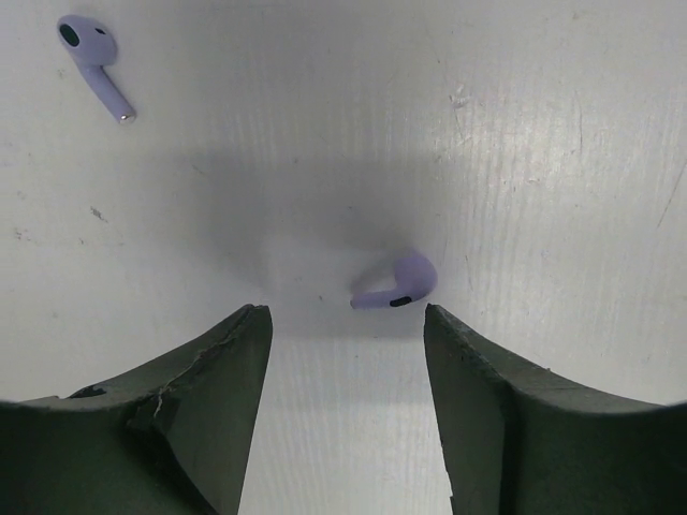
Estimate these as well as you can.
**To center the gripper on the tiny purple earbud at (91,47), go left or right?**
Left

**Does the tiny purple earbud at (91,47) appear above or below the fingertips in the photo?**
Above

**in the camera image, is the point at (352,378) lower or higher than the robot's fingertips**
Lower

